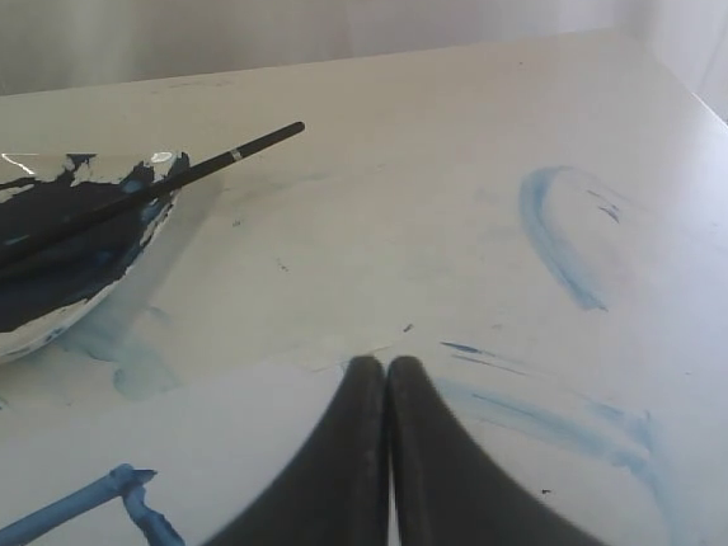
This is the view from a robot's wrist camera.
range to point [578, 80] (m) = 0.587
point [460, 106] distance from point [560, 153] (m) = 0.125
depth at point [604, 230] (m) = 0.406
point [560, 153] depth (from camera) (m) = 0.487
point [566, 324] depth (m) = 0.346
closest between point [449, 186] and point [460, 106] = point [449, 186]
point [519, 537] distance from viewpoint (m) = 0.066
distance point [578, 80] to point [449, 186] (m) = 0.218
